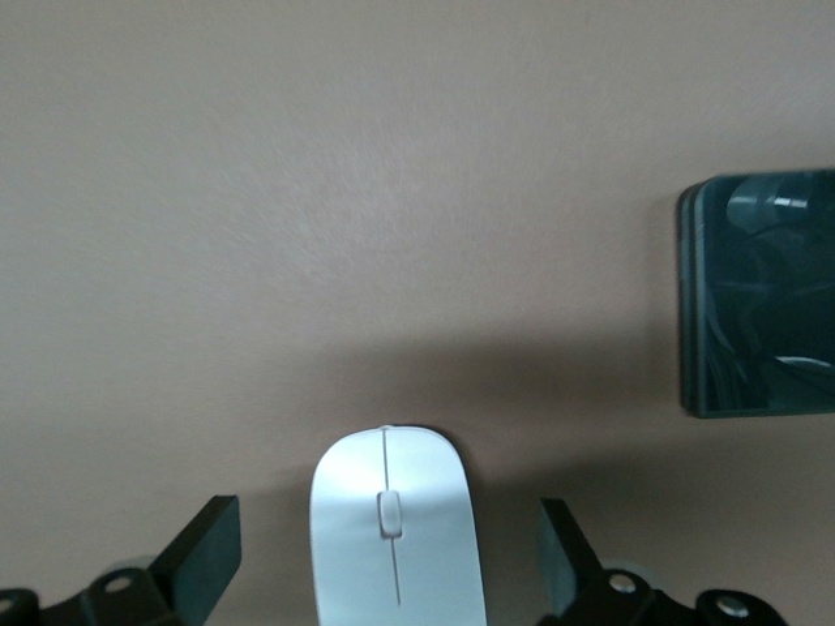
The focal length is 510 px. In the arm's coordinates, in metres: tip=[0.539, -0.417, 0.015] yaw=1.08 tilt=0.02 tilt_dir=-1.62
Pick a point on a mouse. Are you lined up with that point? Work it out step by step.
Mouse: pixel (393, 524)
Going straight down, the gripper lands at: (393, 491)
Gap right in the image ≈ -0.001 m
Gap up in the image ≈ -0.012 m
Image right, in the arm's axes = (cos(yaw), sin(yaw)) = (cos(1.08), sin(1.08)) = (0.471, 0.882)
Image up, in the arm's axes = (-sin(yaw), cos(yaw)) = (-0.882, 0.471)
Move = gap right × image right + gap up × image up = -0.001 × (0.471, 0.882) + (-0.012) × (-0.882, 0.471) = (0.010, -0.007) m
Goal = tip + move = (0.539, -0.417) + (0.010, -0.007) = (0.549, -0.424) m
Length of the move = √(0.010² + (-0.007)²) = 0.012 m
Lined up (within 0.02 m)? 0.012 < 0.02, so yes
